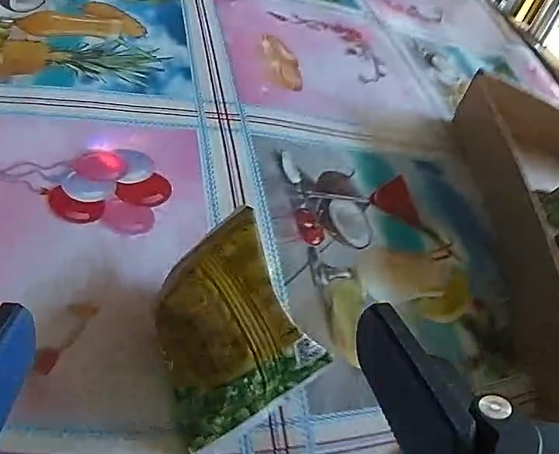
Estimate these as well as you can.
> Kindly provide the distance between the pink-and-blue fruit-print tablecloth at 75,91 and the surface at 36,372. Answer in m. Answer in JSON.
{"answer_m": 0.129}
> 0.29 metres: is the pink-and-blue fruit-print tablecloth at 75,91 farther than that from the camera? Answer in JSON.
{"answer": false}
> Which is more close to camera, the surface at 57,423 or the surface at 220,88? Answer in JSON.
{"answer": "surface at 57,423"}
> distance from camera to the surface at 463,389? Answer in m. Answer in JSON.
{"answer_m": 0.086}
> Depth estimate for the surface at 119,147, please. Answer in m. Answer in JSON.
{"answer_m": 0.184}
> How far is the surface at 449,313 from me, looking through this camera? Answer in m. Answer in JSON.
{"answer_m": 0.195}
